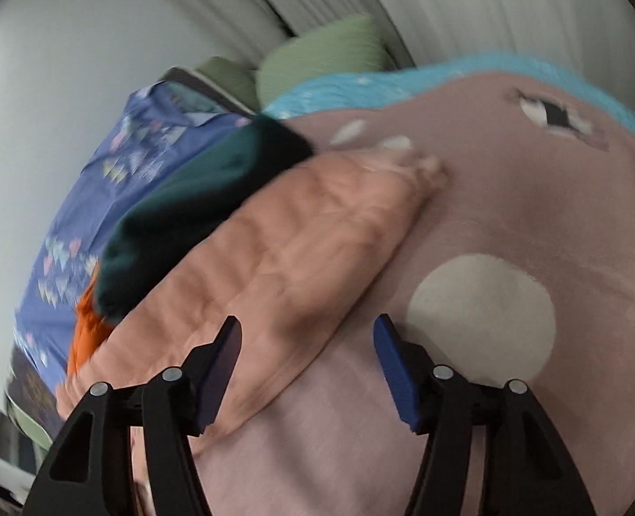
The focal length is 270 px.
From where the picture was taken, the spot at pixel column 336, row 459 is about 11.6 centimetres away.
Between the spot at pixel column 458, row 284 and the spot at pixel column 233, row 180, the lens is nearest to the spot at pixel column 458, row 284.
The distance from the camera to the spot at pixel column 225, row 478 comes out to 14.1 centimetres.
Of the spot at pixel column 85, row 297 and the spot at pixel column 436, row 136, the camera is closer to the spot at pixel column 436, row 136.
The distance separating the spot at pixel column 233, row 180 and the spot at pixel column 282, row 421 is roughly 17.2 centimetres.
